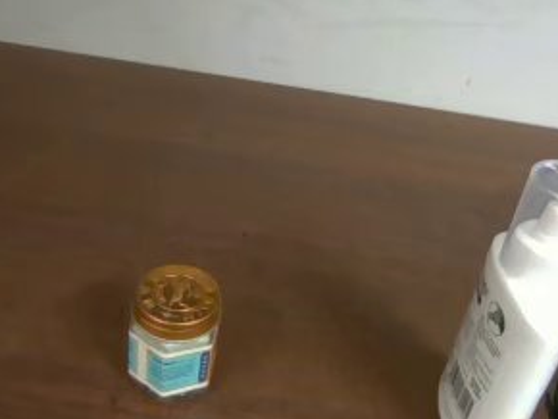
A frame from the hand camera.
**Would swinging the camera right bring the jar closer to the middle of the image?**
no

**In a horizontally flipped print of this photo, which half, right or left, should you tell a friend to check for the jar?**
right

